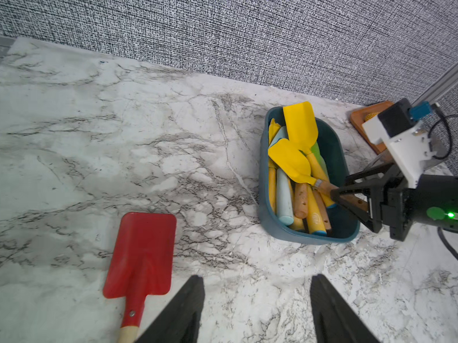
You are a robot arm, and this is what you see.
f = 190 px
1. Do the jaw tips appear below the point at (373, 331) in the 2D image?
No.
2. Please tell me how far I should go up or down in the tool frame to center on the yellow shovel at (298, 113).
Looks like 2.1 centimeters up.
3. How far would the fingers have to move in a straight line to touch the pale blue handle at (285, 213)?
18.9 centimeters from the fingertips.
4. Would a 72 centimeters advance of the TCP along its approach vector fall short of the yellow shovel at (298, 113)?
No.
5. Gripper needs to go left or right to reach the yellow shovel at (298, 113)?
The answer is right.
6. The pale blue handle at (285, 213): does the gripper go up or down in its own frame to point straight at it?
Move down.
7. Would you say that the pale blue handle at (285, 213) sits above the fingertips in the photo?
Yes.
